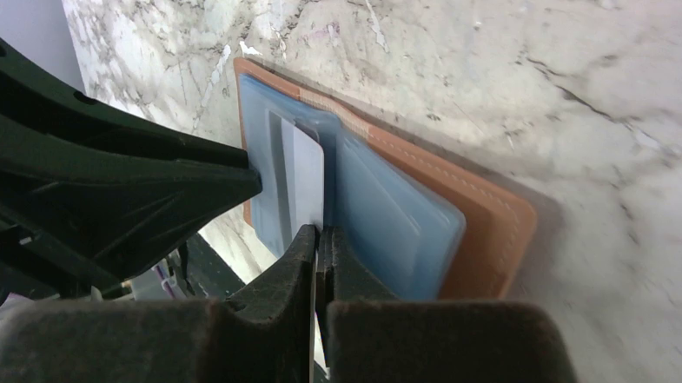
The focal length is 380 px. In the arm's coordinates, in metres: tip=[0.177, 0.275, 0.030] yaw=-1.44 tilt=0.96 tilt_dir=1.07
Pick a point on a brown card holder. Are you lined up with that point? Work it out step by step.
Brown card holder: pixel (499, 214)
Going straight down, the gripper lands at: (357, 218)
Offset right in the image: about 0.062 m
Offset up in the image: about 0.025 m
Image right, in the arm's axes = (cos(yaw), sin(yaw)) = (cos(-1.44), sin(-1.44)) = (0.130, -0.991)
Image up, in the arm's axes = (-sin(yaw), cos(yaw)) = (0.991, 0.130)
Move = offset right * image right + offset up * image up = 0.062 * (0.130, -0.991) + 0.025 * (0.991, 0.130) = (0.033, -0.058) m
New position = tip + move = (0.177, 0.275) + (0.033, -0.058) = (0.210, 0.217) m
Length of the move = sqrt(0.033^2 + (-0.058)^2) = 0.067 m
Lined up (within 0.02 m)? 0.067 >= 0.02, so no
